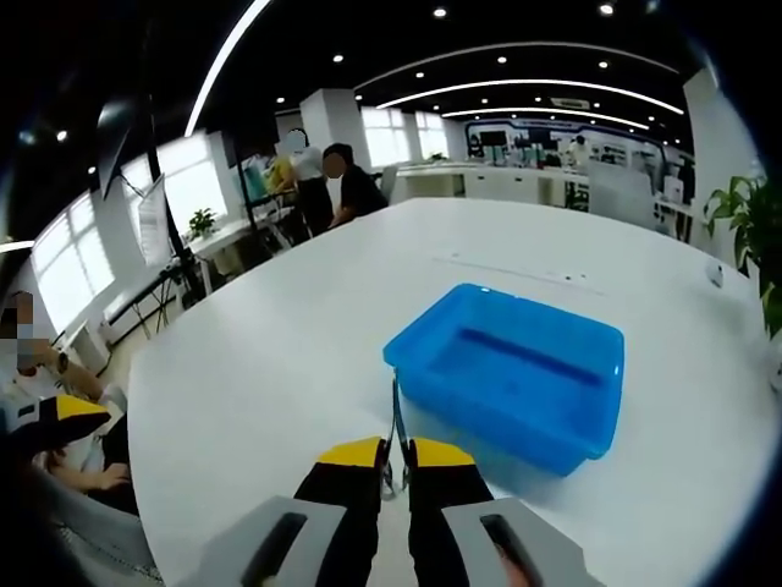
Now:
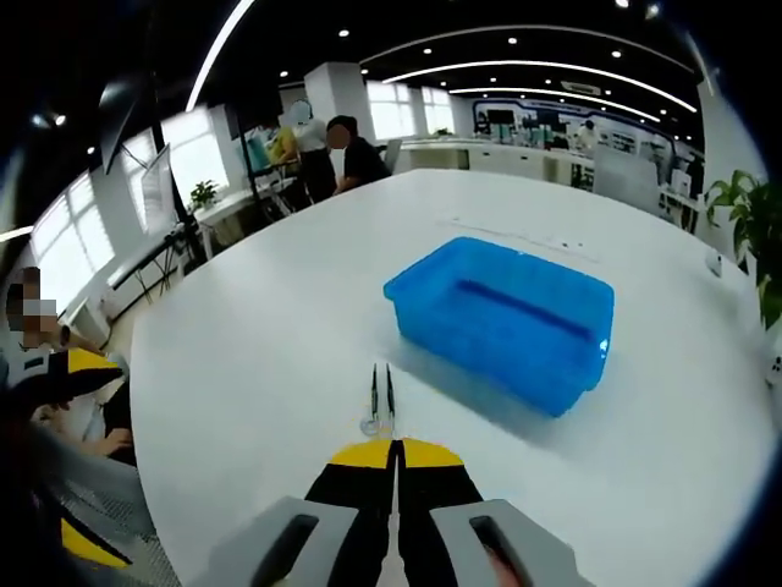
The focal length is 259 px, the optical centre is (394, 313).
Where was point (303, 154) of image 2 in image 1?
[300, 183]
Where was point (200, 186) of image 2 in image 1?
[199, 214]
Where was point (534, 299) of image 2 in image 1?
[541, 347]
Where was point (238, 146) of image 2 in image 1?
[236, 174]
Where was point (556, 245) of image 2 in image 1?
[559, 279]
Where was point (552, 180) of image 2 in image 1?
[548, 202]
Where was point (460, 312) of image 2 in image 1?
[463, 366]
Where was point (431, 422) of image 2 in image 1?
hidden
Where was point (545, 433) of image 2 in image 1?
[553, 493]
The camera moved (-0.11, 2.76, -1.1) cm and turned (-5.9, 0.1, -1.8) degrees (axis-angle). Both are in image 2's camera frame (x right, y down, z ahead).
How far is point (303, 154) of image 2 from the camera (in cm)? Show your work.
Same point in image 1: (300, 183)
Lens distortion: too large to triangulate
Depth by eye ≈ 205.0 cm
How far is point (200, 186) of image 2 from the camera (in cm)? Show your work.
Same point in image 1: (199, 214)
Lens distortion: too large to triangulate
Depth by eye ≈ 205.7 cm
